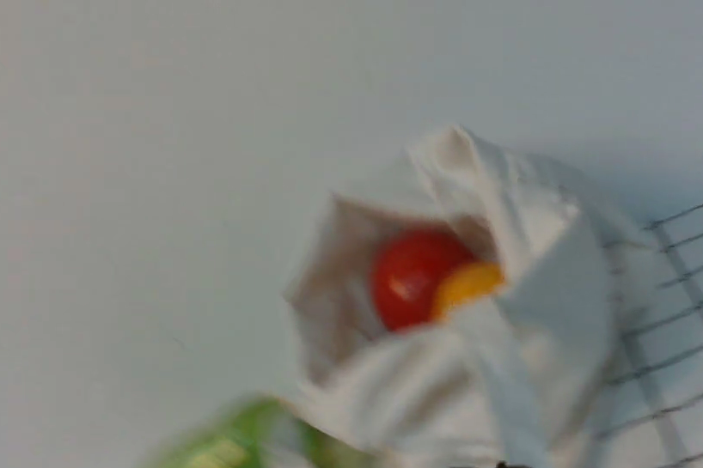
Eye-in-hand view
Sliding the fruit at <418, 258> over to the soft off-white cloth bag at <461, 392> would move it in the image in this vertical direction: down.
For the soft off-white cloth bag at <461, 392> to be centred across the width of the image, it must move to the left.
